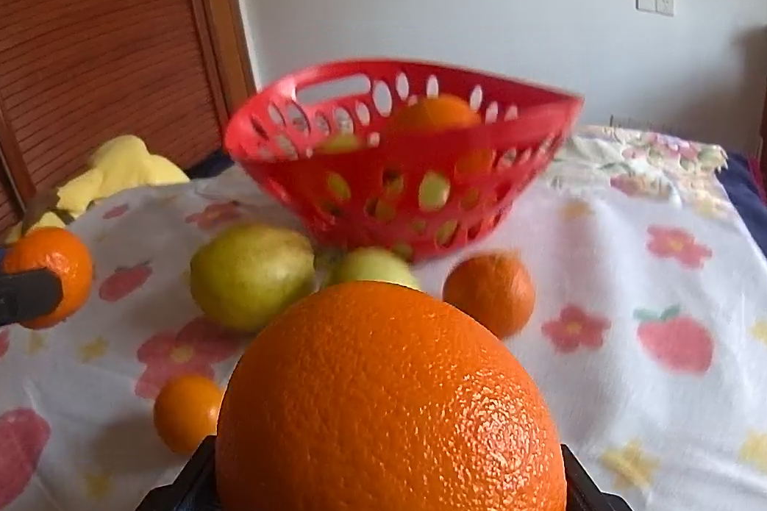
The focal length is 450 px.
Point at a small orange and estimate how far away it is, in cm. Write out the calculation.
Pixel: (493, 287)
Edges: (459, 263), (532, 312)
Span in pixels = √((532 - 459)² + (312 - 263)²) = 88 px
True span ≈ 4.2 cm
Depth = focal length · true span / span in pixels = 450 · 4.2 / 88 = 21.5 cm
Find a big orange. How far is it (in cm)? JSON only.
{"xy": [391, 476], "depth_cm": 6.7}
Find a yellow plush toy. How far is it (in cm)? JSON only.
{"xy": [122, 165], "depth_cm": 65.0}
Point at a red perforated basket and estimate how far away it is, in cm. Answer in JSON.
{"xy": [416, 195], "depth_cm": 21.1}
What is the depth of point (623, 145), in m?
1.052
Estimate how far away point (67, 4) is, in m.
0.606
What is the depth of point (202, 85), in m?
1.105
